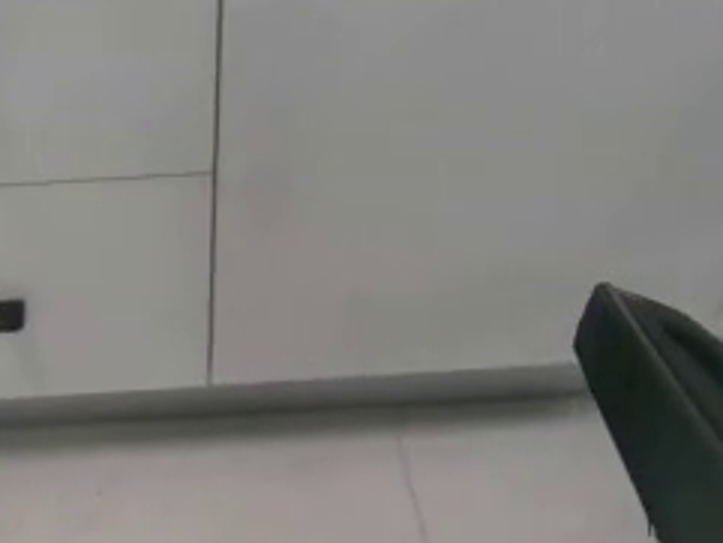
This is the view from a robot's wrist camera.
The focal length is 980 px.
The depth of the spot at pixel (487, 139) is 68.4 centimetres.
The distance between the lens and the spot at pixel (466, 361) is 85.7 centimetres.
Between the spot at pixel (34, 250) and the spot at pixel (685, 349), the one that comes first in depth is the spot at pixel (685, 349).
